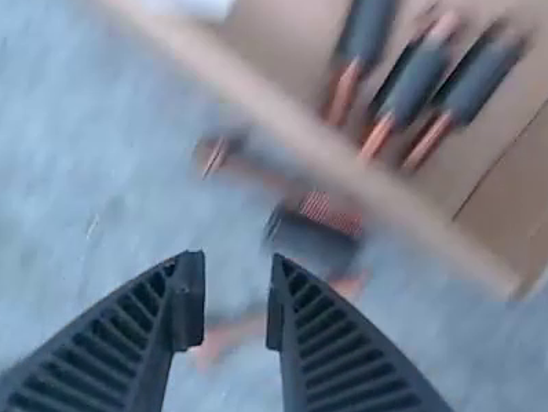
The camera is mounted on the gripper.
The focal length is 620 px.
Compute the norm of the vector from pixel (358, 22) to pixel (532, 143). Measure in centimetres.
8.4 centimetres or so.

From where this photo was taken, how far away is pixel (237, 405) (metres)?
Its depth is about 0.255 metres.

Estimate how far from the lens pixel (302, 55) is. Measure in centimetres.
I'd say 24.3 centimetres.

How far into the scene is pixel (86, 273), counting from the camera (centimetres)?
Around 24.0 centimetres.

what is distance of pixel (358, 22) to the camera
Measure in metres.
Pixel (358, 22) sits about 0.237 metres away.

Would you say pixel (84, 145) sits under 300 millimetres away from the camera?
Yes

